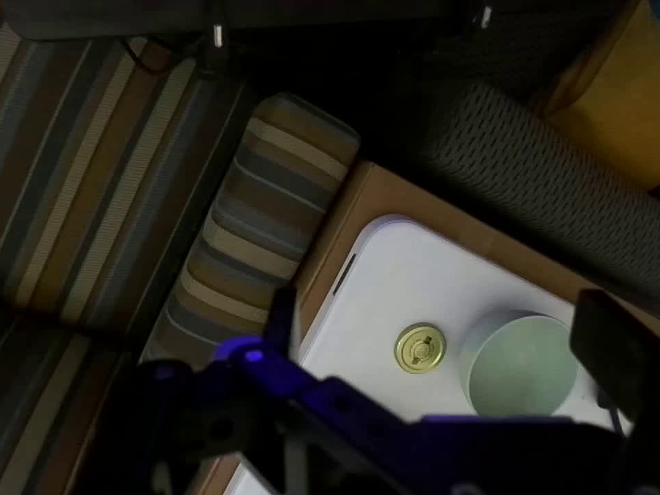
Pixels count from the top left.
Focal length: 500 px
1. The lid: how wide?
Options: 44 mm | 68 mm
68 mm
